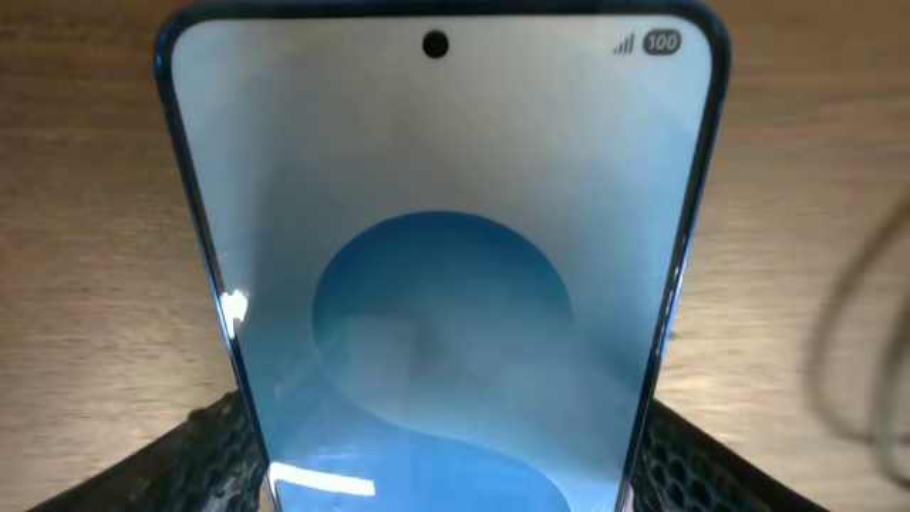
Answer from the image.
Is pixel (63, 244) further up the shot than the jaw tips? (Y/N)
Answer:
Y.
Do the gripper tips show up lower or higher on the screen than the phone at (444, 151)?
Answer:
Lower.
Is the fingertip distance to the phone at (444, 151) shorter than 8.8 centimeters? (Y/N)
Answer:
Y.
